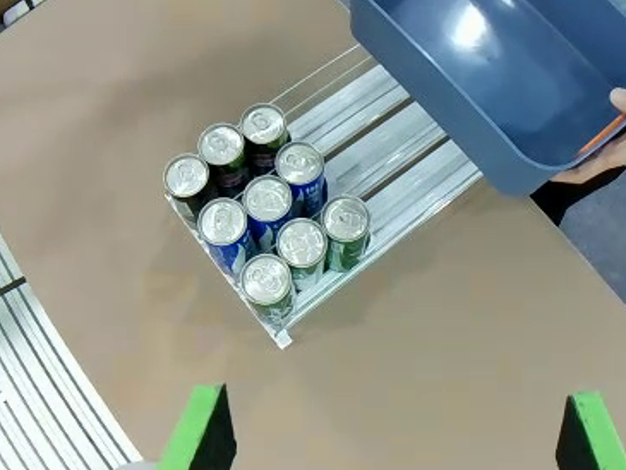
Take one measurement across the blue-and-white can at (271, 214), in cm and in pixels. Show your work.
True size ≈ 4.4 cm
Edges: (247, 214), (290, 214)
Apparent size = 290 - 247 = 43 px
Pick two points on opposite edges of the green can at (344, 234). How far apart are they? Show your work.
True size ≈ 4.4 cm
Edges: (326, 234), (369, 234)
Apparent size = 369 - 326 = 43 px
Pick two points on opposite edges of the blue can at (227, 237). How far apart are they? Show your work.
True size ≈ 4.7 cm
Edges: (208, 247), (248, 227)
Apparent size = √((248 - 208)² + (247 - 227)²) = 45 px
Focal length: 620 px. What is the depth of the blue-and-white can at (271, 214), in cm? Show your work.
Distance from the camera = focal length × true size / apparent size = 620 × 4.4 / 43 = 63.4 cm
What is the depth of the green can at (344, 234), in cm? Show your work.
Distance from the camera = focal length × true size / apparent size = 620 × 4.4 / 43 = 63.4 cm
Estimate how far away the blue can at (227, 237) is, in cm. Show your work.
Distance from the camera = focal length × true size / apparent size = 620 × 4.7 / 45 = 64.8 cm
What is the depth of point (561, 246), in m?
0.795
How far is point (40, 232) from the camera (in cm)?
74.1
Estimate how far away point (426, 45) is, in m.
0.617
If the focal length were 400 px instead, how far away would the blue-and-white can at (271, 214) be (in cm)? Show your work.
Distance from the camera = focal length × true size / apparent size = 400 × 4.4 / 43 = 40.9 cm
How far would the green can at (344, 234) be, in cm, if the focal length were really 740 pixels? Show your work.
Distance from the camera = focal length × true size / apparent size = 740 × 4.4 / 43 = 75.7 cm
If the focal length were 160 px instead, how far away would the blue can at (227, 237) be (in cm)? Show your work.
Distance from the camera = focal length × true size / apparent size = 160 × 4.7 / 45 = 16.7 cm
